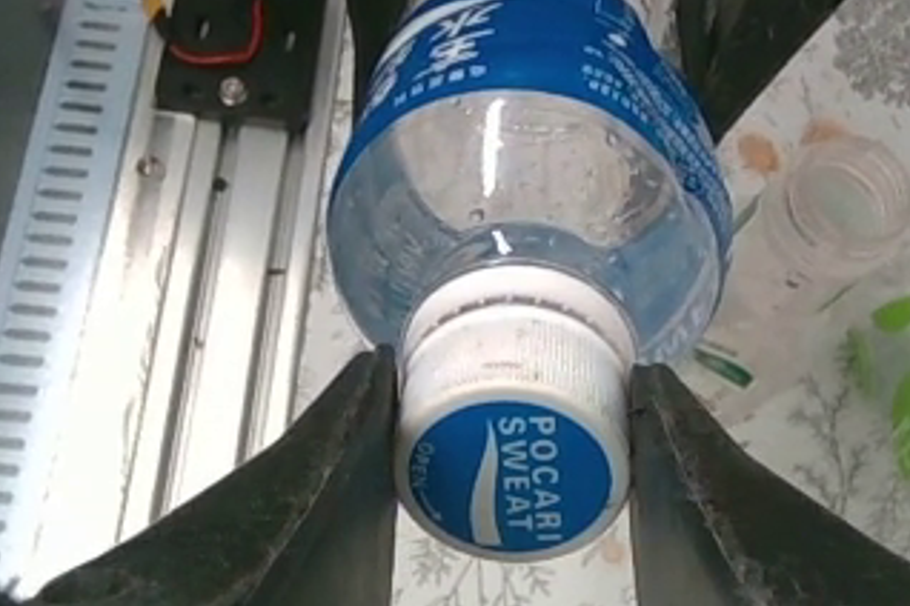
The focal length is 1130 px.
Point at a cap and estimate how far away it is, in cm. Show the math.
Pixel: (516, 353)
Endpoints: (508, 559), (521, 268)
Span in the image = sqrt((521 - 508)^2 + (559 - 268)^2) = 291 px
Physical span ≈ 3.6 cm
Distance = focal length * physical span / span in the image = 1130 * 3.6 / 291 = 14.0 cm
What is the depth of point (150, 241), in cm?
49.1
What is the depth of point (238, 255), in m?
0.495
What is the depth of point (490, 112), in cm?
15.8
